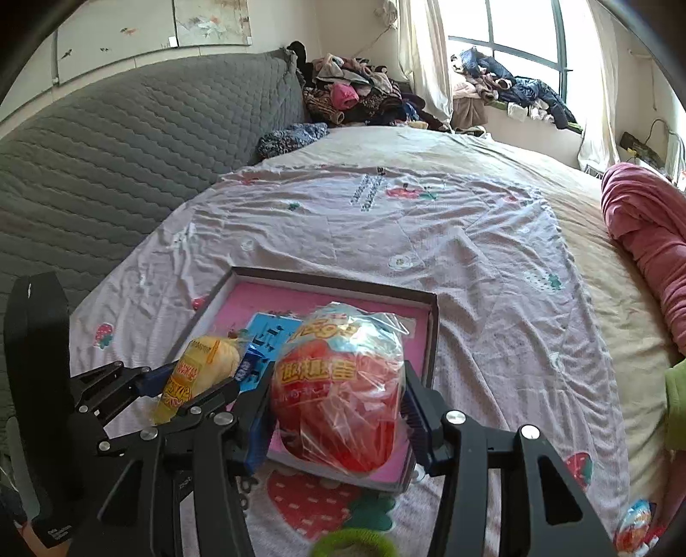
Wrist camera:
[INFO] distance from camera to the spot at pixel (496, 286): 335 mm.
[INFO] z offset the spot at pixel (179, 276) from the spot at pixel (240, 440): 371 mm.
[INFO] direct distance the spot at pixel (496, 286)–the spot at pixel (474, 355): 124 mm.
[INFO] camera range to the spot at pixel (428, 429): 69 mm.
[INFO] the spot at pixel (270, 145) depth: 989 mm.
[INFO] the spot at pixel (339, 143)-the spot at pixel (474, 355) closer to camera: The spot at pixel (474, 355).
